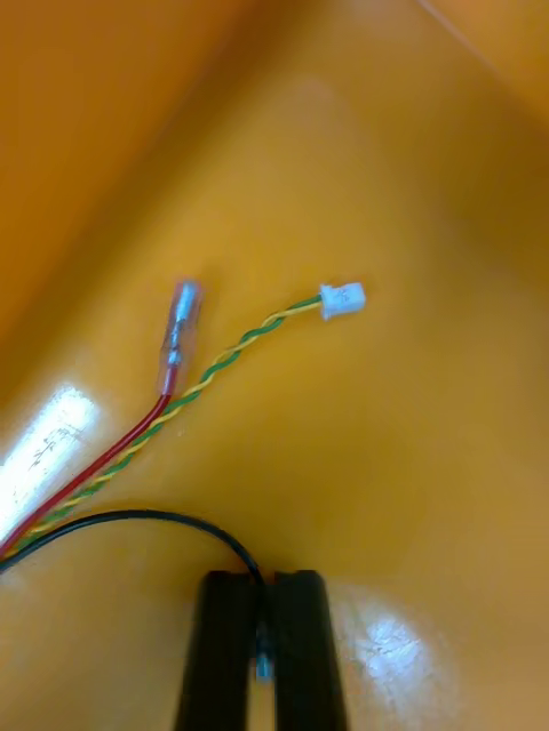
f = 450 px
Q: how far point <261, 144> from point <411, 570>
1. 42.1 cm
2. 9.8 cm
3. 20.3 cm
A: 2
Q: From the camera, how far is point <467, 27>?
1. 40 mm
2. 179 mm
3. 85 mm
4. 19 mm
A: 3
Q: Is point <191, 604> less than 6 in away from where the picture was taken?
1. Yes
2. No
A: 1
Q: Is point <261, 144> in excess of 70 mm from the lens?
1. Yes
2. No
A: 1
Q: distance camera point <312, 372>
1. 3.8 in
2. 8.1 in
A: 1
